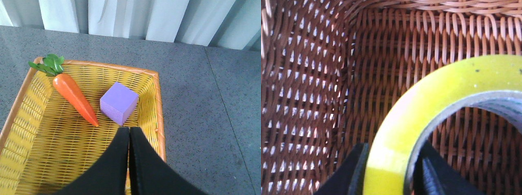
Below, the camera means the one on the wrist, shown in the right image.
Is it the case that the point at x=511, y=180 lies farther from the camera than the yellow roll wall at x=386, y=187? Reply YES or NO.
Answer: YES
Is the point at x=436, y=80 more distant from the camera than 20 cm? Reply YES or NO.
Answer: NO
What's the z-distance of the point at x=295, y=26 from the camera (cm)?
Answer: From the lens, the point at x=295, y=26 is about 15.5 cm away.
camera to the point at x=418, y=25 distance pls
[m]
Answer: The estimated depth of the point at x=418, y=25 from the camera is 0.192 m.
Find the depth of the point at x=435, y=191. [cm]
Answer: The point at x=435, y=191 is at a depth of 7.7 cm.
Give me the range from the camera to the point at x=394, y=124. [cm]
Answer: The distance from the camera to the point at x=394, y=124 is 9.1 cm.
